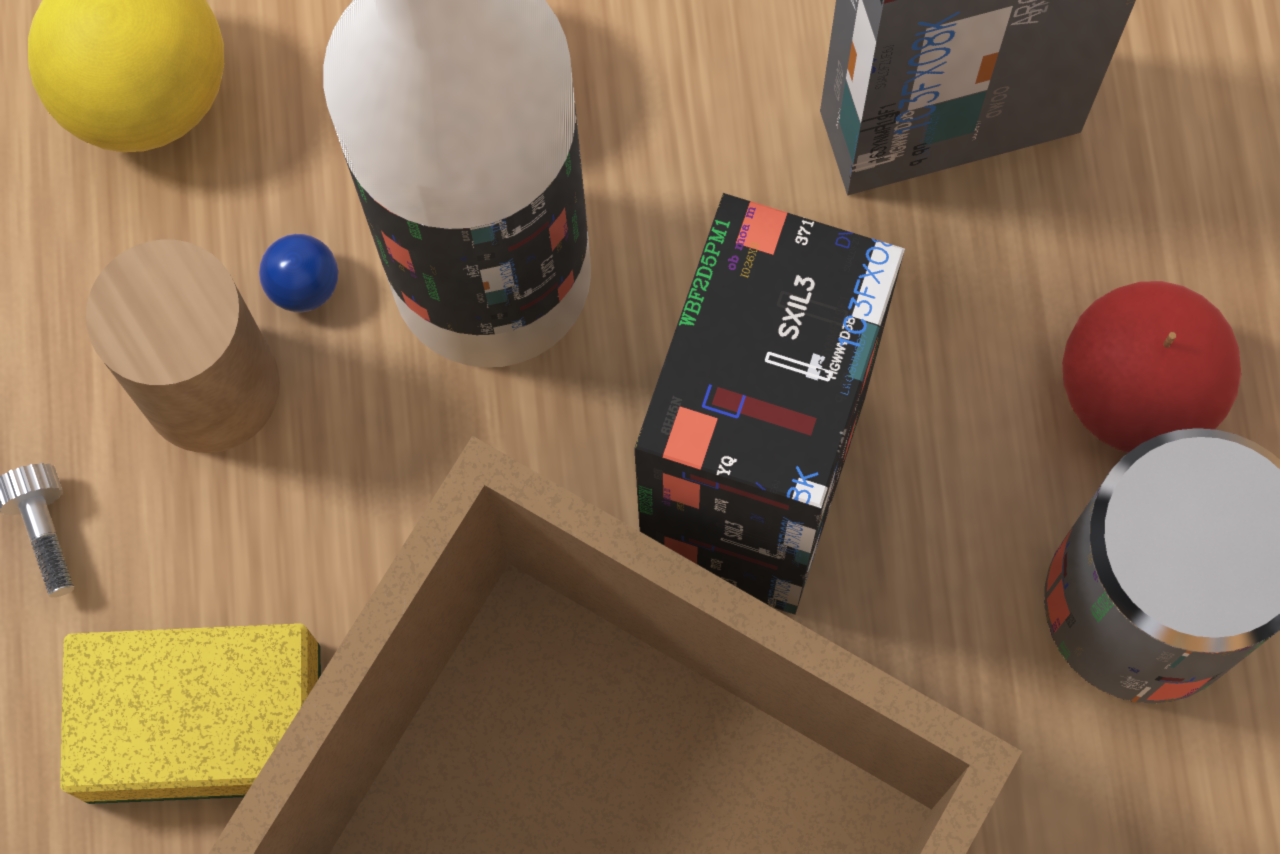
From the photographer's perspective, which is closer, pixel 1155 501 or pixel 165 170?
pixel 1155 501

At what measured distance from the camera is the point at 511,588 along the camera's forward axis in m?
0.889

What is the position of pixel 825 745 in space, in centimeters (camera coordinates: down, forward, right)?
(11.3, 86.7, 6.6)

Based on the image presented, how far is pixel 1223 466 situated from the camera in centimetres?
78.7

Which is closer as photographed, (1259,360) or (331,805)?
(331,805)

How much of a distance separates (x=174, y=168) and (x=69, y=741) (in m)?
0.230

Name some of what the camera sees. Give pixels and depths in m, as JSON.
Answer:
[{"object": "ball", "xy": [126, 68], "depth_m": 0.878}, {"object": "can", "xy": [1170, 567], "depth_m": 0.779}]

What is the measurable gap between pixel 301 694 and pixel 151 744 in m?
0.054

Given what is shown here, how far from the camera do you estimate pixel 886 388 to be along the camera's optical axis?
91.1cm

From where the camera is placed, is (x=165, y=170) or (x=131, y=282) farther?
(x=165, y=170)

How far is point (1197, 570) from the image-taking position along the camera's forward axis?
0.778 m

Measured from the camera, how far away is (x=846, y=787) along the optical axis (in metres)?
0.868

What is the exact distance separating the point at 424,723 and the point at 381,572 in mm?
59

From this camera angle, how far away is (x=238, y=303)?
2.723ft

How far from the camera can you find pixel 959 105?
2.862 feet

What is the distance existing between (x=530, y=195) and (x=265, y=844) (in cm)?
21.9

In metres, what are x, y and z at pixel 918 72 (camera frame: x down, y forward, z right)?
(-0.121, 0.832, 0.095)

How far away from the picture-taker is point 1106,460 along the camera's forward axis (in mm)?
902
